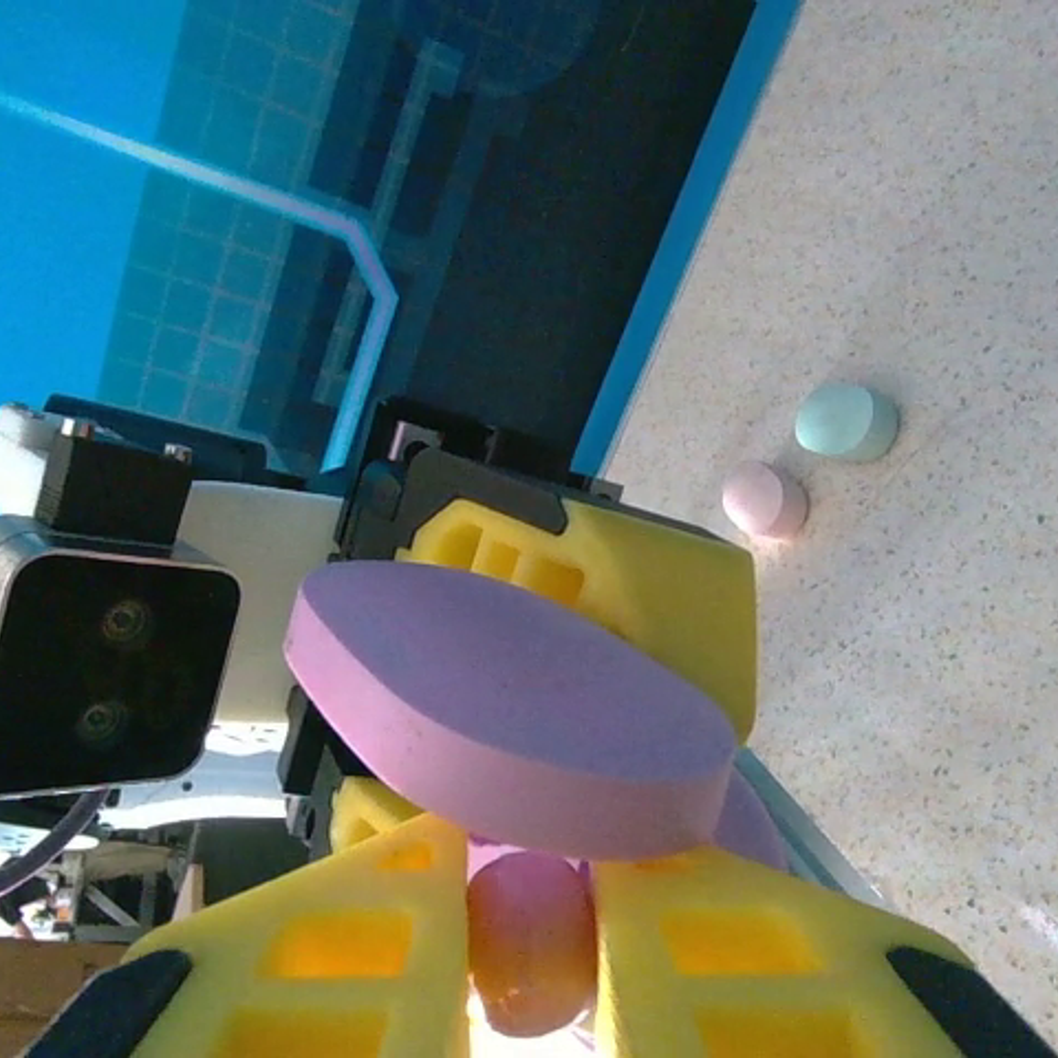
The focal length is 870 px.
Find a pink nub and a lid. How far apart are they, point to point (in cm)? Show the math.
Pink nub: pixel (765, 499), depth ≈ 51.6 cm
Lid: pixel (508, 706), depth ≈ 8.2 cm
Gap in the image plane ≈ 15.3 cm
Depth gap = 51.6 - 8.2 = 43.4 cm
Distance = √(gap in the image plane² + depth gap²) = √(15.3² + 43.4²) = 46.0 cm
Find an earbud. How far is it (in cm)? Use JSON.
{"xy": [530, 937], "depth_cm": 8.2}
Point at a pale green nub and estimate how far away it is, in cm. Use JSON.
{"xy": [845, 419], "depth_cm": 47.1}
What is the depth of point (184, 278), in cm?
66.9
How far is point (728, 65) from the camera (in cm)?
73.0
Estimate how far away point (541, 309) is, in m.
0.768
